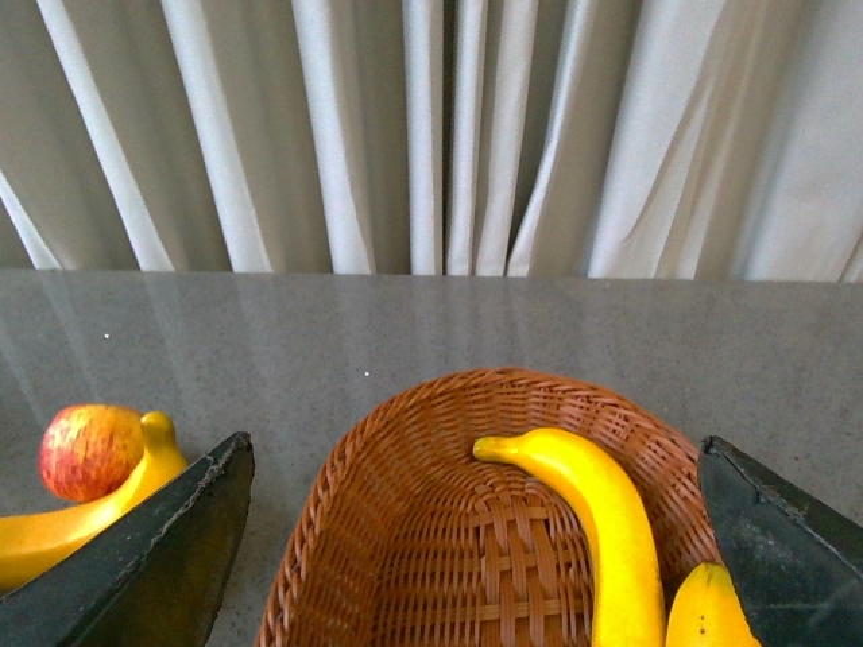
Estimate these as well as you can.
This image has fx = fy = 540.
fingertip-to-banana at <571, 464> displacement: 8 cm to the right, 17 cm down, 18 cm forward
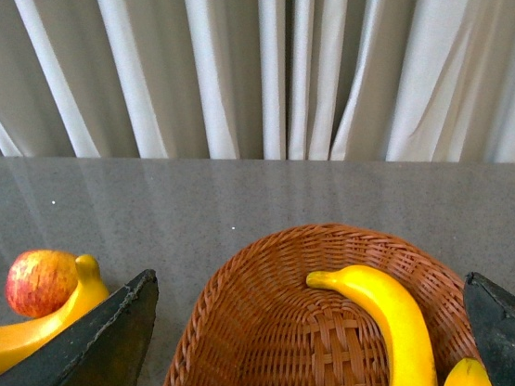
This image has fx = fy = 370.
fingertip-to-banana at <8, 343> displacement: 24 cm to the left, 19 cm down, 13 cm forward
